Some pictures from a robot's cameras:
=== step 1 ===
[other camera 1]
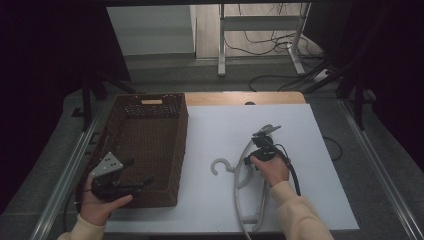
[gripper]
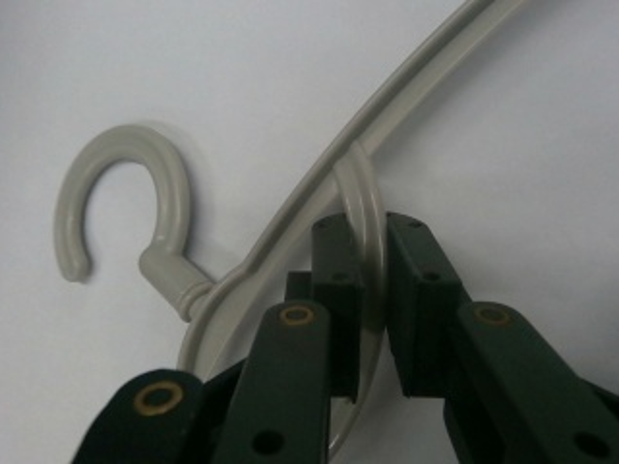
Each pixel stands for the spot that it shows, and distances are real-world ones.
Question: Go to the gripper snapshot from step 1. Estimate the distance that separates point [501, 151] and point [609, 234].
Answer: around 3.1 cm

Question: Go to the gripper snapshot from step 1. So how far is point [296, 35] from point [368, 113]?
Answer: around 4.8 cm

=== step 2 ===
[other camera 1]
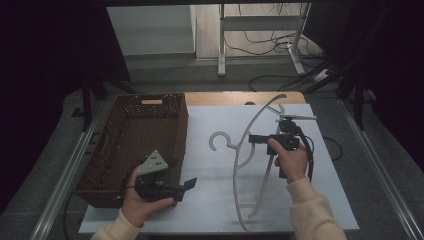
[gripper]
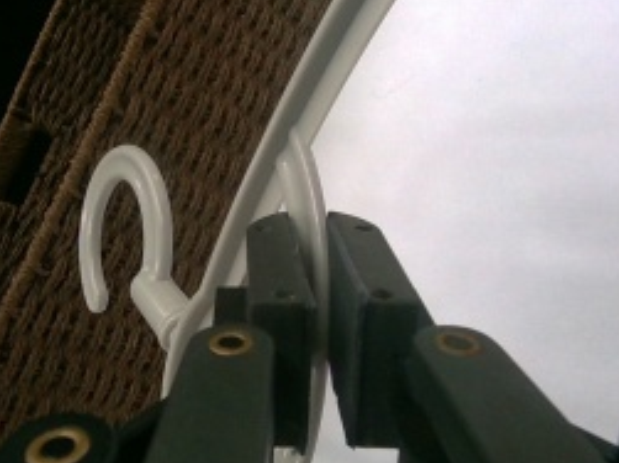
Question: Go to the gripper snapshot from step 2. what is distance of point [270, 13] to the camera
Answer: around 35.3 cm

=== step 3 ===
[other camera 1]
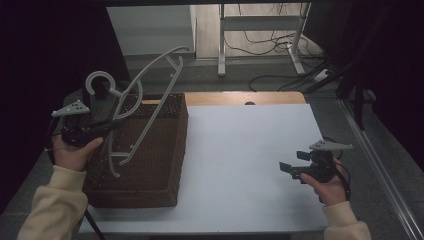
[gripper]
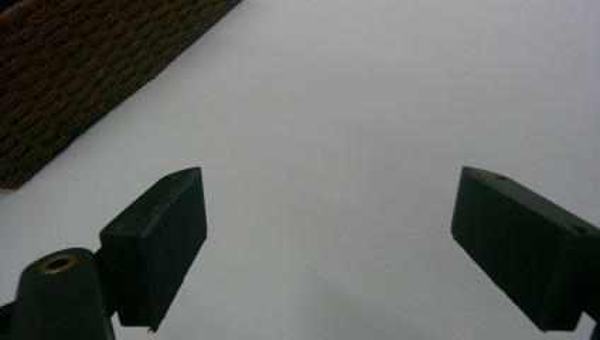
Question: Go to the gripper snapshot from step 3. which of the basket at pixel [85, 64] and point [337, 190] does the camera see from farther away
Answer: the basket at pixel [85, 64]

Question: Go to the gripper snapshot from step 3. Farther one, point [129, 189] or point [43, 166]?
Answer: point [43, 166]

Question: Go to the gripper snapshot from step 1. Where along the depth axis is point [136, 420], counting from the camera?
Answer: around 5.2 cm

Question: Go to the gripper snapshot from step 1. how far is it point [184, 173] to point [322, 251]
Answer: around 7.6 cm

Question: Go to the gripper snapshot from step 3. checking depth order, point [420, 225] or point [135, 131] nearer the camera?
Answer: point [420, 225]

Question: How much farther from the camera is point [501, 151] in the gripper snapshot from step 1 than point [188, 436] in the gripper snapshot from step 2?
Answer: 4.9 cm

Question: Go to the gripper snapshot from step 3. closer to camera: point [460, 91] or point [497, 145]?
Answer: point [497, 145]

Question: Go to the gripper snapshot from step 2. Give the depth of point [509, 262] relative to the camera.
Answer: around 23.6 cm

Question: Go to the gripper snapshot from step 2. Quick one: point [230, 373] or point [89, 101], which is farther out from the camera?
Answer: point [89, 101]

